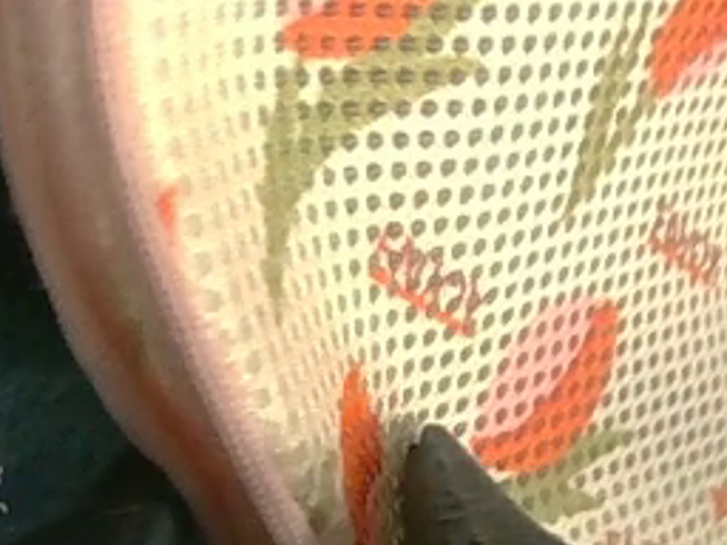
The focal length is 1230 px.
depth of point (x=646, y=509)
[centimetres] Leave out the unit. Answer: 19.1
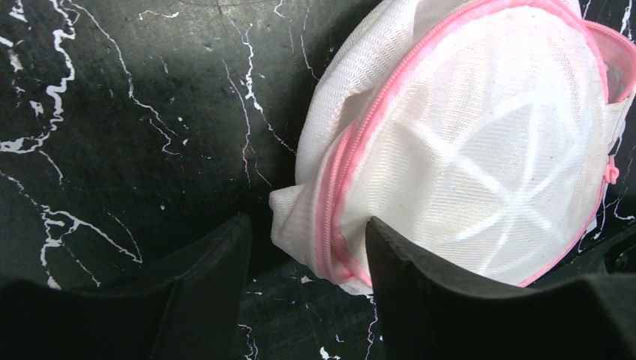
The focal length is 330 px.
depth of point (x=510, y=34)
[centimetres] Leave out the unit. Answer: 11.8
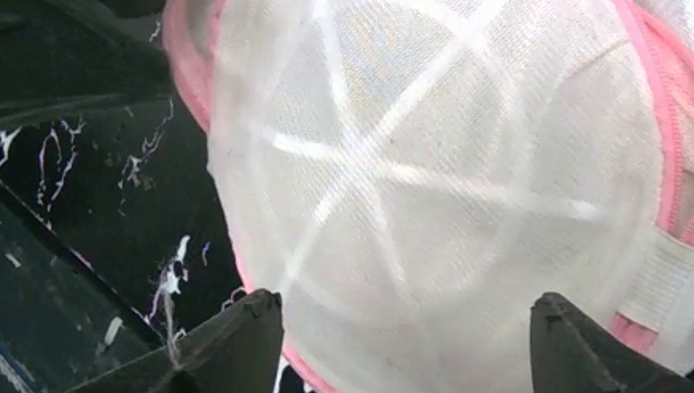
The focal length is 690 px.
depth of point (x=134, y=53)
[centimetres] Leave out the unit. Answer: 17.1
